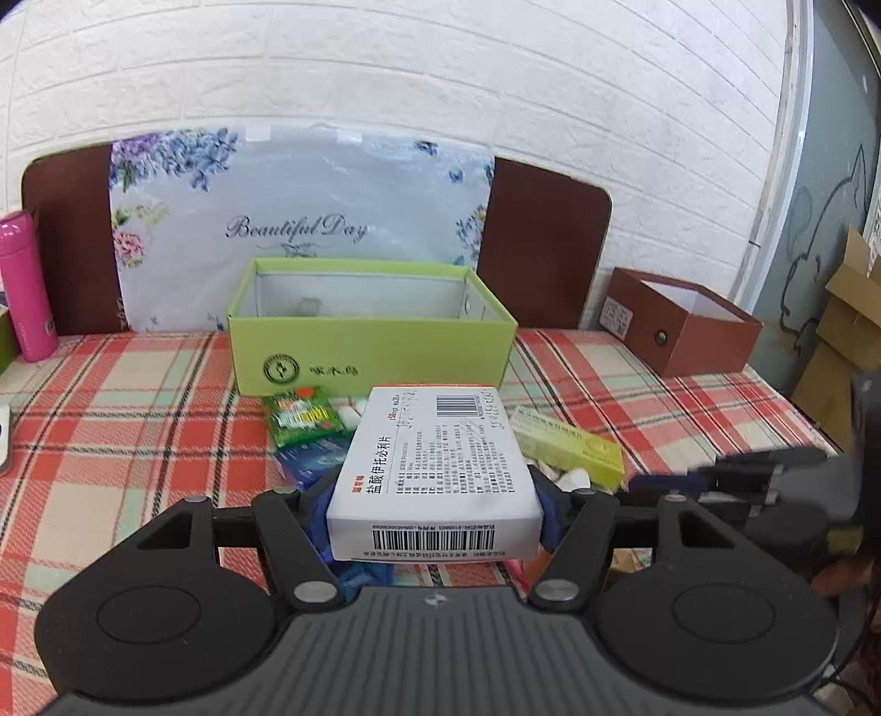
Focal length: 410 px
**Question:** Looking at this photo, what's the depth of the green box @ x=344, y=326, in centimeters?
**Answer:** Its depth is about 35.4cm.

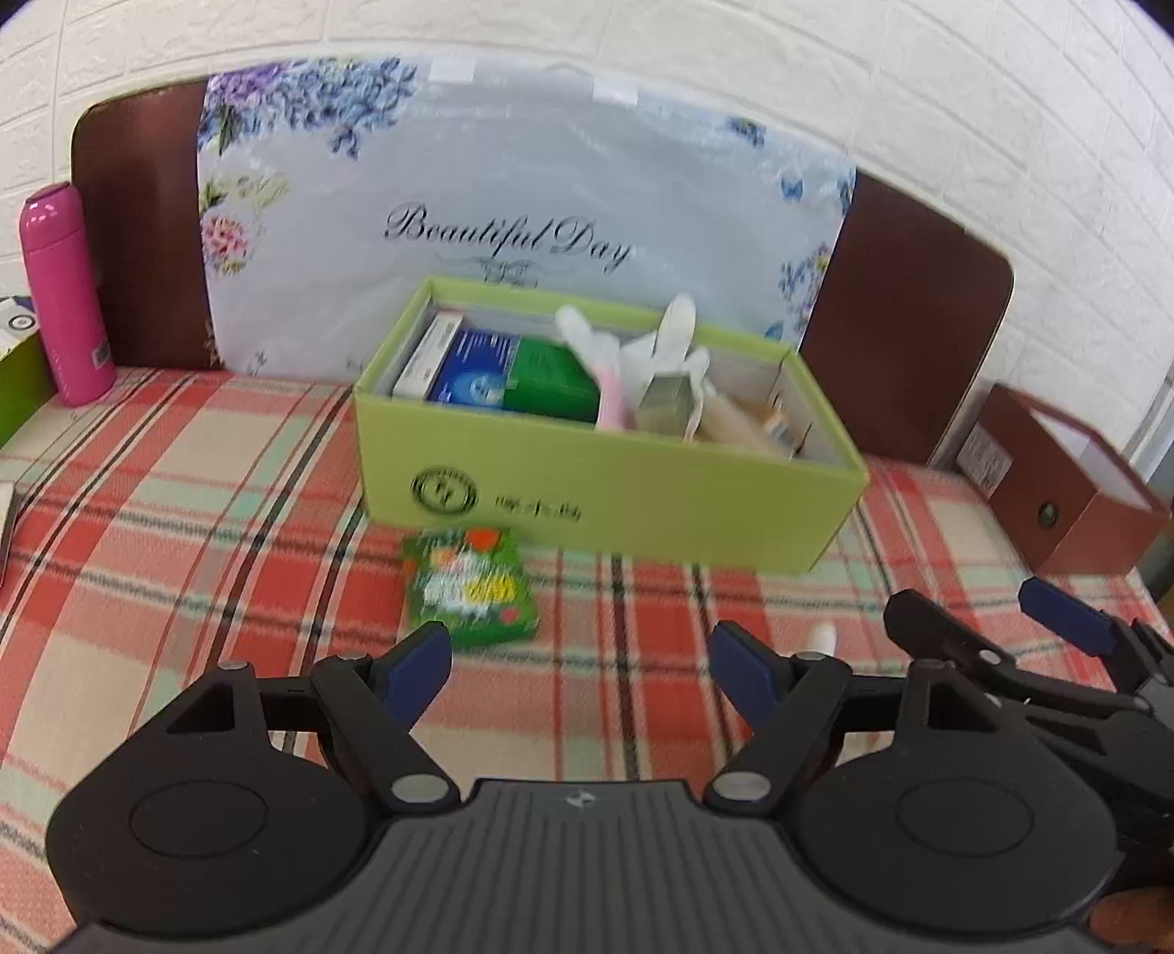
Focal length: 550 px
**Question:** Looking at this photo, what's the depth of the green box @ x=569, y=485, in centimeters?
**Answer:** Its depth is about 27.6cm.

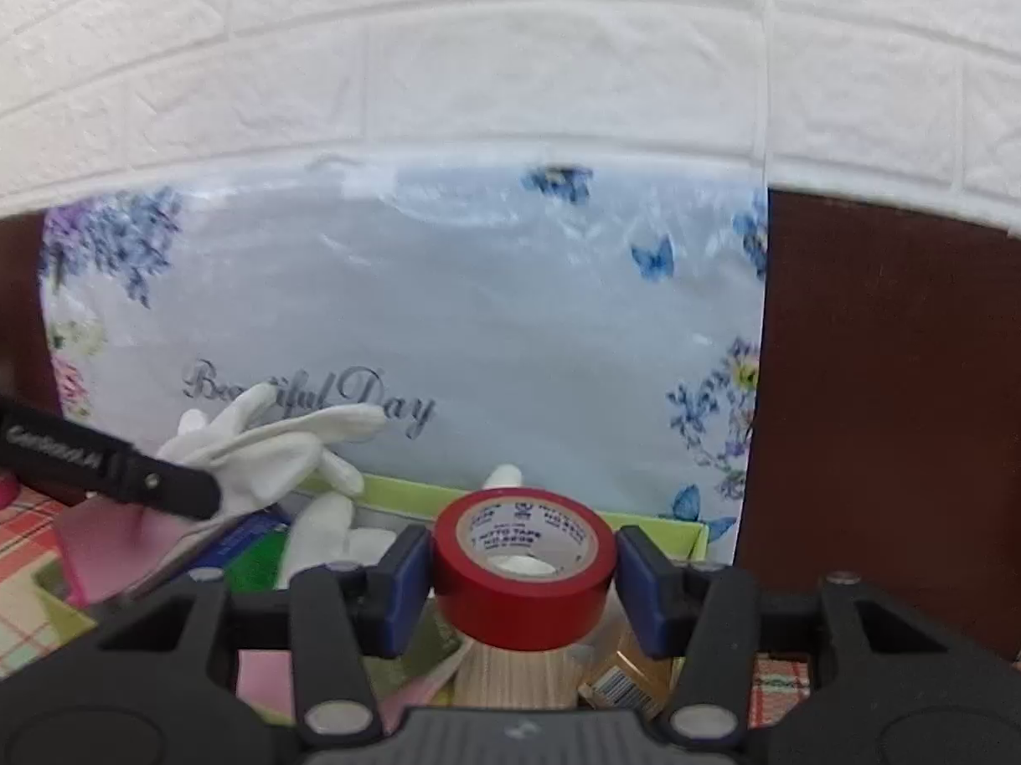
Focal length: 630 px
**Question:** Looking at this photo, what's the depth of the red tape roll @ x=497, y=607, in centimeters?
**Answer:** Its depth is about 11.2cm.

